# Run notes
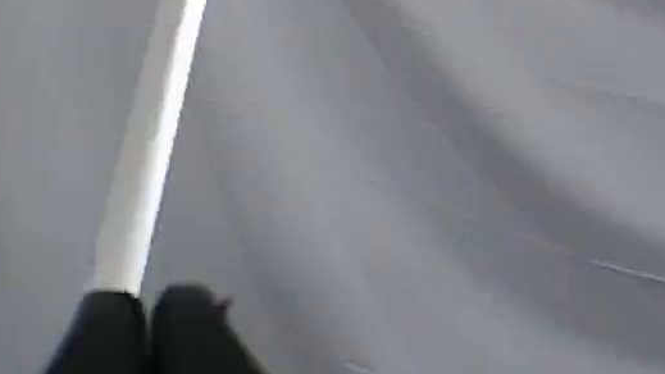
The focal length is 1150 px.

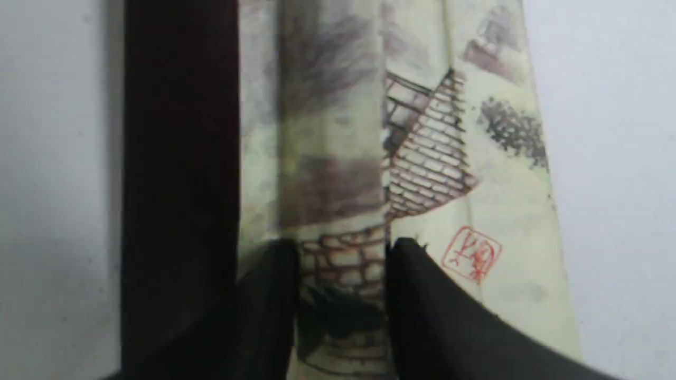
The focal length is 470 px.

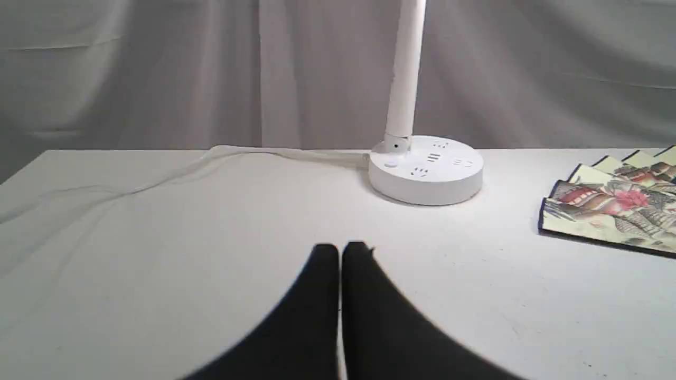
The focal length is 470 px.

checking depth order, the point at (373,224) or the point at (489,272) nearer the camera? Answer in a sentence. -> Depth-wise, of the point at (373,224) and the point at (489,272), the nearer is the point at (489,272).
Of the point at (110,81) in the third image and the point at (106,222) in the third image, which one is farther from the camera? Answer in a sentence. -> Of the point at (106,222) in the third image and the point at (110,81) in the third image, the camera is farther from the point at (110,81) in the third image.
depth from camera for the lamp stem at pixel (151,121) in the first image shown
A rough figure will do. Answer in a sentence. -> The lamp stem at pixel (151,121) in the first image shown sits 0.6 meters from the camera.
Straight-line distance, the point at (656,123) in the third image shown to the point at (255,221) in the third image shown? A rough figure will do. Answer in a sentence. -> The vector from the point at (656,123) in the third image shown to the point at (255,221) in the third image shown has a length of 1.5 meters.
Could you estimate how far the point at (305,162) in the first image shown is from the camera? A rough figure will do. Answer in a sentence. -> Looking through the camera, the point at (305,162) in the first image shown is about 1.7 meters away.
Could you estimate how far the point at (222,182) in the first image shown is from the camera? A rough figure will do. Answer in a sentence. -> The point at (222,182) in the first image shown has a depth from the camera of 1.6 meters.
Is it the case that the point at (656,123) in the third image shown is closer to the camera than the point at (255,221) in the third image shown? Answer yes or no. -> no
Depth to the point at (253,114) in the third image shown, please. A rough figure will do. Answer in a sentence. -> The point at (253,114) in the third image shown is at a depth of 1.4 meters.
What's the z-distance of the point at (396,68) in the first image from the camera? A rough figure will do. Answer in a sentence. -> The distance from the camera to the point at (396,68) in the first image comes out to 1.6 meters.
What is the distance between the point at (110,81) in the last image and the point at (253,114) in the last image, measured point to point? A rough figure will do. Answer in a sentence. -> The estimated distance from the point at (253,114) in the last image to the point at (110,81) in the last image is 0.5 meters.
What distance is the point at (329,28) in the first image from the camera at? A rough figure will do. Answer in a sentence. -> From where the picture was taken, the point at (329,28) in the first image is about 1.6 meters away.
